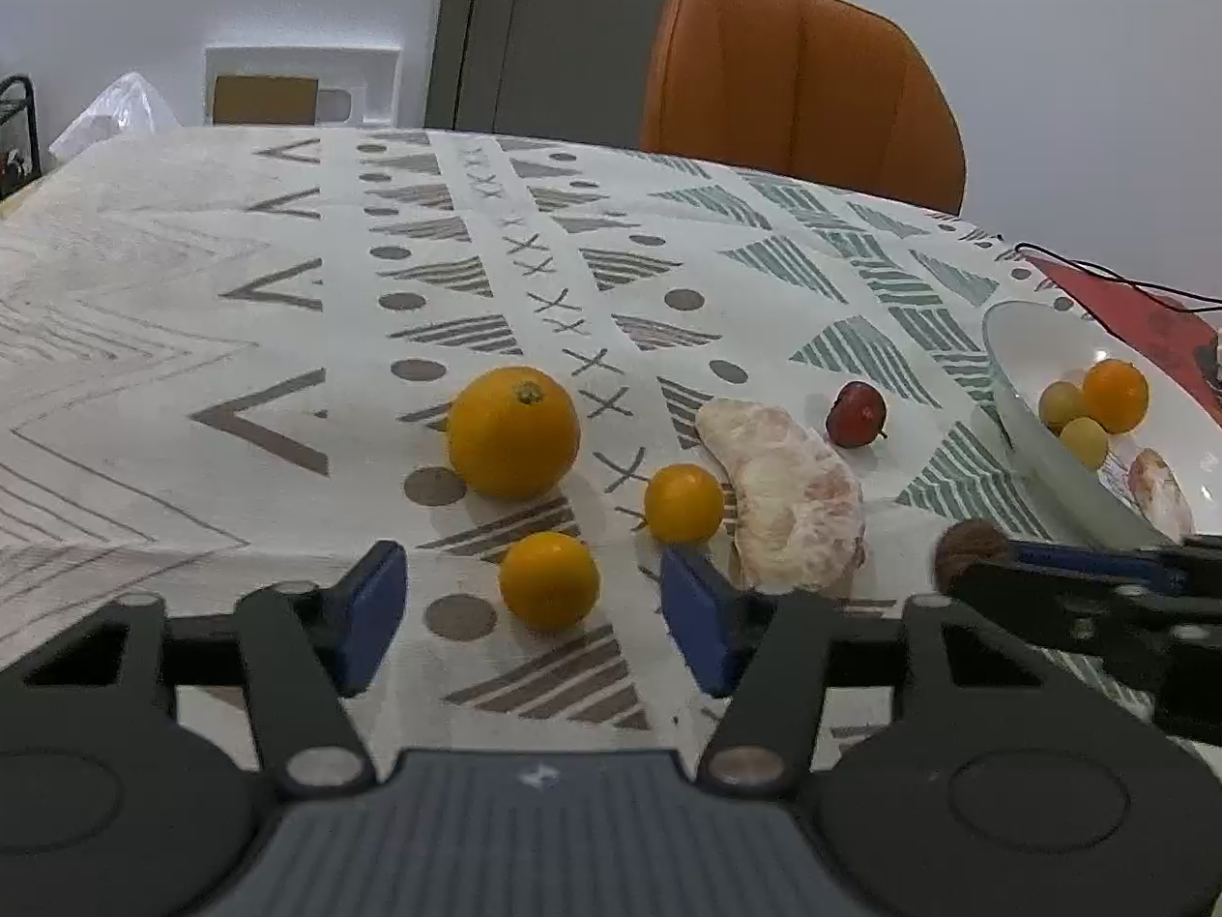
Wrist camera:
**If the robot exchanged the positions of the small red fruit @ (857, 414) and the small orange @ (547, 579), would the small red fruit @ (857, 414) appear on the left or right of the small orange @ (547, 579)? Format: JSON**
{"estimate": "left"}

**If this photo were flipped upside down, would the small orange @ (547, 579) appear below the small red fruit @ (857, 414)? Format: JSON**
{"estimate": "no"}

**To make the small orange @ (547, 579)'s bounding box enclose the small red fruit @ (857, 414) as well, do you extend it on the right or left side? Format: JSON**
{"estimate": "right"}

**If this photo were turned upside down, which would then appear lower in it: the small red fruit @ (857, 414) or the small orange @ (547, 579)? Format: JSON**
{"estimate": "the small red fruit"}

